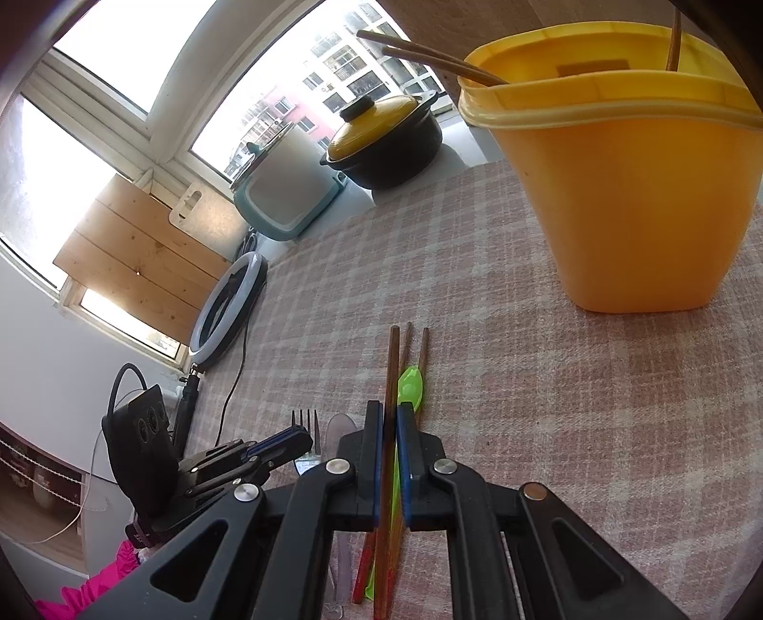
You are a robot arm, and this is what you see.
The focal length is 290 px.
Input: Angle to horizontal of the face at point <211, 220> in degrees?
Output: 89
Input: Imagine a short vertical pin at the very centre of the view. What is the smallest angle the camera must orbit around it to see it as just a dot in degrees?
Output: 49
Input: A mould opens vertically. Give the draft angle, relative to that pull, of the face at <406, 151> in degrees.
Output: 14
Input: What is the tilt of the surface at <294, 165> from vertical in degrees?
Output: 2
